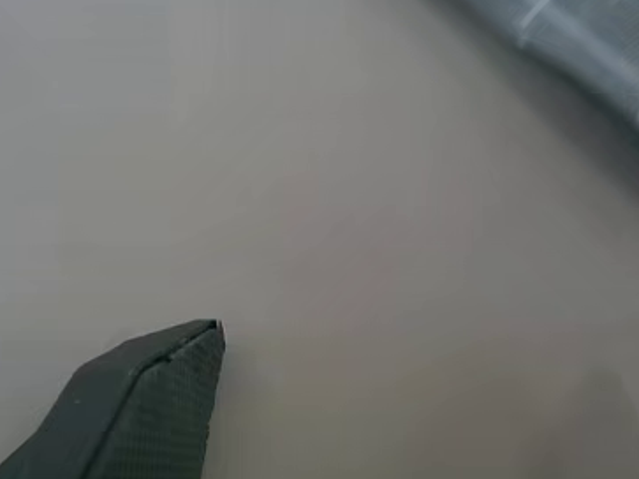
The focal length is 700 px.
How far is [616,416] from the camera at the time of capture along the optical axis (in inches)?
4.00

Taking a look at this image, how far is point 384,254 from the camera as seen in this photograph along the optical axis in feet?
0.387

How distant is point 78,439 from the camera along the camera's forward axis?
0.218 ft

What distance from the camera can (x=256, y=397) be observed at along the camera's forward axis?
102 mm

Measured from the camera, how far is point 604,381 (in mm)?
105

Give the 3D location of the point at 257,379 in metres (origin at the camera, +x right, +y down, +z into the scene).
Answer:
(-0.009, 0.021, 0.104)

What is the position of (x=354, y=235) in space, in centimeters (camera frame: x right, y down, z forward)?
(0.6, -0.1, 11.9)

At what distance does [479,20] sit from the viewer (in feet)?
0.498

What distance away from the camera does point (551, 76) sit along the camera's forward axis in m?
0.146

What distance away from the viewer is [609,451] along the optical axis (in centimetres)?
9.8

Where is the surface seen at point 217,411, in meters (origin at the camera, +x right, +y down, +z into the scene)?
(-0.014, 0.025, 0.100)

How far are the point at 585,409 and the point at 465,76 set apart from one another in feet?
0.231

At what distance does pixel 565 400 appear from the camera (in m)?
0.105
